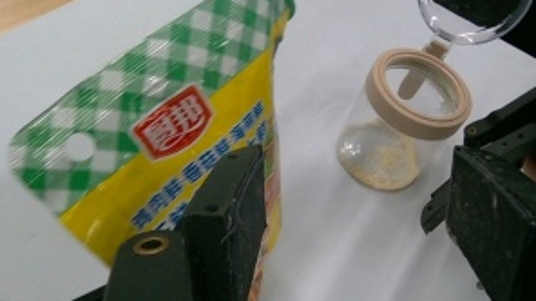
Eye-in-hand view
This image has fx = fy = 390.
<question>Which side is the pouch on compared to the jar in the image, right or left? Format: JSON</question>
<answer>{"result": "left"}</answer>
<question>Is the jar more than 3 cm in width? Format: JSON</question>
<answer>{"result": true}</answer>
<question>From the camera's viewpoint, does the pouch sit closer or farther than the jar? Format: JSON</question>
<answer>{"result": "closer"}</answer>
